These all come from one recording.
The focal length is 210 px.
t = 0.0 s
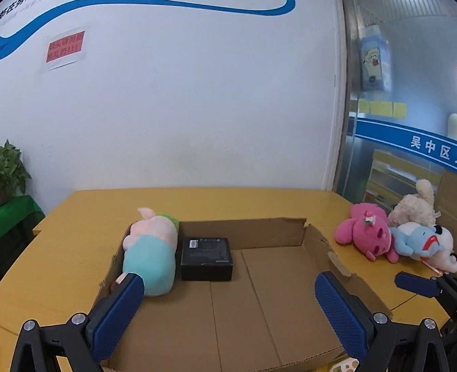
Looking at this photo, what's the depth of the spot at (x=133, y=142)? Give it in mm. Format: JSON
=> {"answer_mm": 870}
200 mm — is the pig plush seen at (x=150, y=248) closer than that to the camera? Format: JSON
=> {"answer": false}
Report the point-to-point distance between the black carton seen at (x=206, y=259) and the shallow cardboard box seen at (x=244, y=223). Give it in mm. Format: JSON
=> {"answer_mm": 150}
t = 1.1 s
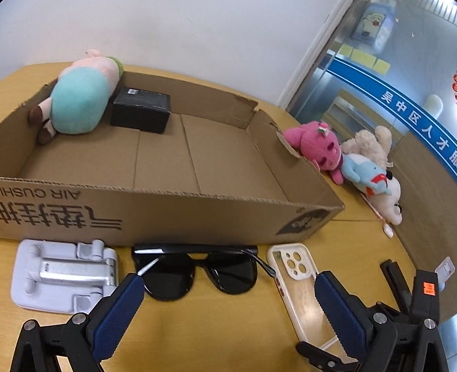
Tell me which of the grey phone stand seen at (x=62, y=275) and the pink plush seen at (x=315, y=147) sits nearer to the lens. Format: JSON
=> {"answer": "grey phone stand"}
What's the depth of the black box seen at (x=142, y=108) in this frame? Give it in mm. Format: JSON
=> {"answer_mm": 315}
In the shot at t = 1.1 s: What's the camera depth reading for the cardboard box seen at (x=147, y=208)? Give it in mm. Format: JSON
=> {"answer_mm": 147}
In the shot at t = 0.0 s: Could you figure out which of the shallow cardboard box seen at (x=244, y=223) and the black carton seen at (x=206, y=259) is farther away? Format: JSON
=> {"answer": "shallow cardboard box"}
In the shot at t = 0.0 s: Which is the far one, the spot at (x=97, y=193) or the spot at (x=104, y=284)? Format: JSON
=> {"answer": "spot at (x=97, y=193)"}
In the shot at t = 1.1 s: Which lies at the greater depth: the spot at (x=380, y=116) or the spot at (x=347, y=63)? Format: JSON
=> {"answer": "spot at (x=347, y=63)"}
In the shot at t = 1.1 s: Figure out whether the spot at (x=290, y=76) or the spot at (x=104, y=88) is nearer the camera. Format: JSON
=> {"answer": "spot at (x=104, y=88)"}
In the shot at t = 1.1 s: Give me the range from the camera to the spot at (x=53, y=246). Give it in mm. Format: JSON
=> {"answer_mm": 132}
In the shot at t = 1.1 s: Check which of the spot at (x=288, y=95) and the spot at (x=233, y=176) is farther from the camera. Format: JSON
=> {"answer": "spot at (x=288, y=95)"}
